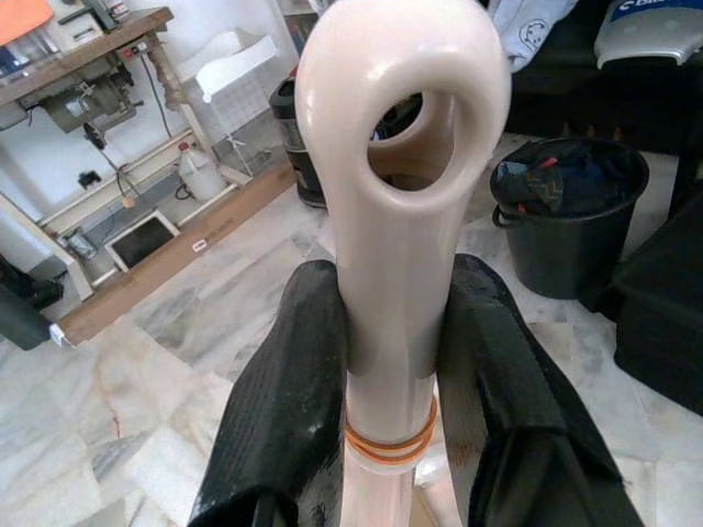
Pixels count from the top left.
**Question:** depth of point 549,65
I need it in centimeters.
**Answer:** The z-distance from the camera to point 549,65 is 86.1 centimeters.

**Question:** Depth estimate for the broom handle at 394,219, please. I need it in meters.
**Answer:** Looking through the camera, the broom handle at 394,219 is about 0.065 meters away.

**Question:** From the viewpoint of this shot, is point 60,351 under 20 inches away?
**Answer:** no

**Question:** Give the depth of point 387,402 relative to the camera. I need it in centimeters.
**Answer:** In camera coordinates, point 387,402 has a depth of 9.7 centimeters.

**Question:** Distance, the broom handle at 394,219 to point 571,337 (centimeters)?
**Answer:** The 3D distance between the broom handle at 394,219 and point 571,337 comes to 96.1 centimeters.

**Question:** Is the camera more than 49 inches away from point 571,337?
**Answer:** no

